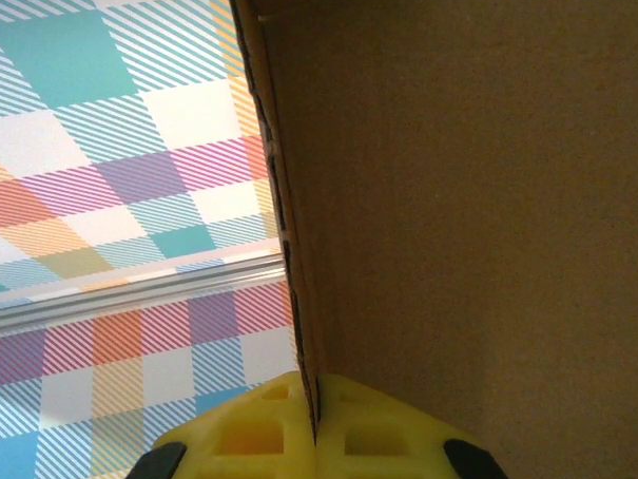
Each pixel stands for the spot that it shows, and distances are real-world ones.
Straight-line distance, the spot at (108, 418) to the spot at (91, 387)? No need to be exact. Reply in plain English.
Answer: ~63 millimetres
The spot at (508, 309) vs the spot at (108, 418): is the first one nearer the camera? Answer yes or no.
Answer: yes
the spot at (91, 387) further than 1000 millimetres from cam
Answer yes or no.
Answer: no
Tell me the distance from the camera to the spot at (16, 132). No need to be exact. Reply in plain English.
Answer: 406 millimetres, roughly.
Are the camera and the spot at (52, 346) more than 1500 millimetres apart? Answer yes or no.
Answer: no
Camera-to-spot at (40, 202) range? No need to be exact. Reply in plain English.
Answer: Approximately 505 millimetres.
